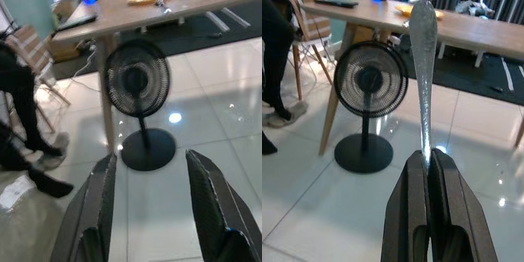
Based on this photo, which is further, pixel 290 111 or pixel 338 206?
pixel 290 111

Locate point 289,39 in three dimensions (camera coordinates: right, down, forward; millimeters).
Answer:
(-517, -458, 1116)

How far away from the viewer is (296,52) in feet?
4.90

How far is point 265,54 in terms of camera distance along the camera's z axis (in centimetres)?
113.3

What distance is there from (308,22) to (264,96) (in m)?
0.52

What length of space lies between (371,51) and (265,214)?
766 millimetres

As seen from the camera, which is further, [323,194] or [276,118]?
[276,118]

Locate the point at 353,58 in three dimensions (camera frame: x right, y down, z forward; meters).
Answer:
(-0.158, -0.296, 0.899)

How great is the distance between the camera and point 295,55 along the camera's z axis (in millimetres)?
1493

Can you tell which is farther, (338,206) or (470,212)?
(338,206)

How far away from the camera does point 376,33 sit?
979mm

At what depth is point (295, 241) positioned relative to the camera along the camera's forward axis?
806 mm

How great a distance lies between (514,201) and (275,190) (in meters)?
1.09

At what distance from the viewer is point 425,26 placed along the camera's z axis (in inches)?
4.37

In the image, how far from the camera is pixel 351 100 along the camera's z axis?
92.8 cm

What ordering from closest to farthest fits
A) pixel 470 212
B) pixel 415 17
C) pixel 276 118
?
pixel 470 212, pixel 415 17, pixel 276 118

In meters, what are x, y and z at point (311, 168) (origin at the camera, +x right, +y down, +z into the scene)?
(-0.391, 0.181, 1.079)

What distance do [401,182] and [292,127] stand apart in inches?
54.42

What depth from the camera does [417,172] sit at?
82 mm

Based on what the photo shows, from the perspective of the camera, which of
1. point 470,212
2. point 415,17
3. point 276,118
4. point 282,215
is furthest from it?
point 276,118

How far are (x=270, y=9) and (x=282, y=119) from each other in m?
0.59

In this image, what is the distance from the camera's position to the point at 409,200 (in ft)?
0.23

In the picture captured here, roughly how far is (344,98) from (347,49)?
197mm
